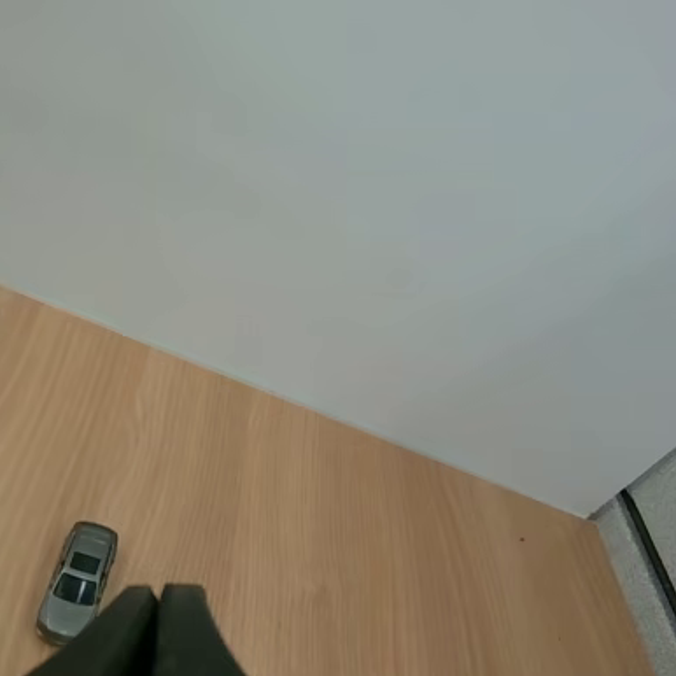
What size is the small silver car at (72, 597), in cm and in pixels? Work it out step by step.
Actual size ~ 6.2 cm
Endpoints: (54, 644), (100, 526)
Apparent size = sqrt((100 - 54)**2 + (644 - 526)**2) = 127 px
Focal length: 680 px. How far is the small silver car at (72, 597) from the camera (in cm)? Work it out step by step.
Distance = focal length * actual size / apparent size = 680 * 6.2 / 127 = 33.2 cm
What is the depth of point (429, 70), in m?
0.361
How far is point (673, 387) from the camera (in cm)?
48.7
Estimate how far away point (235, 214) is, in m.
0.426
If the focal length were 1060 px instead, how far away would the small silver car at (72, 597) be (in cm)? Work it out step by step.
Distance = focal length * actual size / apparent size = 1060 * 6.2 / 127 = 51.7 cm
